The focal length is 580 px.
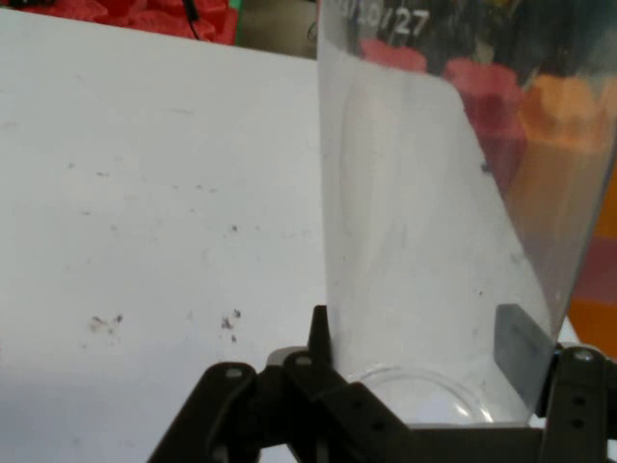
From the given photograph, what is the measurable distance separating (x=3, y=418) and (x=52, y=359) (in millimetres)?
40

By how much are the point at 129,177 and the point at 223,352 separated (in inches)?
7.33

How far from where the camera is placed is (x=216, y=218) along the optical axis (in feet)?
1.434

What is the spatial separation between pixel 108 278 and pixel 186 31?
1.878ft

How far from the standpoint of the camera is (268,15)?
2.340 metres

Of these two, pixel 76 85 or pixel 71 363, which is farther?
pixel 76 85

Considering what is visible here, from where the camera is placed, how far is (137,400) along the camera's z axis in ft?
1.012

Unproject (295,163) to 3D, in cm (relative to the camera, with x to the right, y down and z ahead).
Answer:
(-1.1, -6.1, 51.6)

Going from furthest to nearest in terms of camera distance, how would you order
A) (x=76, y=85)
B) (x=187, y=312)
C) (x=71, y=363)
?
(x=76, y=85) → (x=187, y=312) → (x=71, y=363)

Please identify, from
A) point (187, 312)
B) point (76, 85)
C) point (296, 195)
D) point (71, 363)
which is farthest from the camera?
point (76, 85)

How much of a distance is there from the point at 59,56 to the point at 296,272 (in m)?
0.375

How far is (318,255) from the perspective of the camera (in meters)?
0.424

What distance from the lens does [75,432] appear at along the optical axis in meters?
0.290

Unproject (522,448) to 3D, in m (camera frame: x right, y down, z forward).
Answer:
(0.039, 0.039, 0.106)

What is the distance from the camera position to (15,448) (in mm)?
279

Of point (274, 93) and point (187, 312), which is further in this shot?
point (274, 93)

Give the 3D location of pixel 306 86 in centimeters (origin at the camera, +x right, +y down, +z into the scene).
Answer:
(-0.3, -16.1, 64.2)

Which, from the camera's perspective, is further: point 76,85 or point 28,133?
point 76,85

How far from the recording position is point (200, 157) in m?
0.497

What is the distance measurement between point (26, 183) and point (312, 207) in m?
0.215

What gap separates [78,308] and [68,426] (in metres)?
0.080

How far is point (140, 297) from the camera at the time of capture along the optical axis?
1.197 ft

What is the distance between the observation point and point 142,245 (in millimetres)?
402
